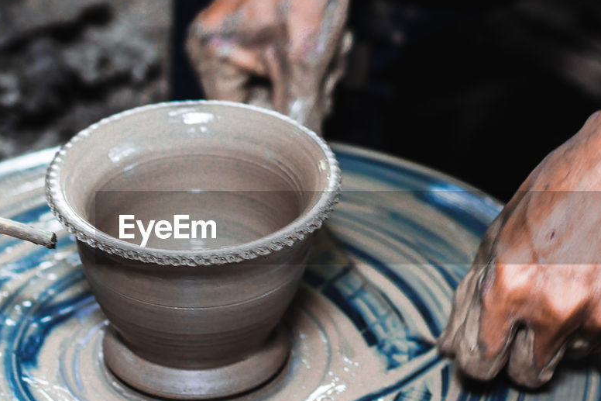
How far does the textured pot rim at <204, 256> lie from the point of view of this shot? Roughly is fine.
Answer: 24in
Can you tell how far the pot base is from the camera? Roughly is fine.
Answer: 26in
How distant is the pot base at <194, 378> from the textured pot rim at <204, 256>? Roughly is fine.
Answer: 4in
depth from camera for the spot at pixel <582, 150>
Roughly is fine.
Answer: 25in
Estimate depth: the spot at pixel <405, 392>. Roughly is fine.
Answer: 26in
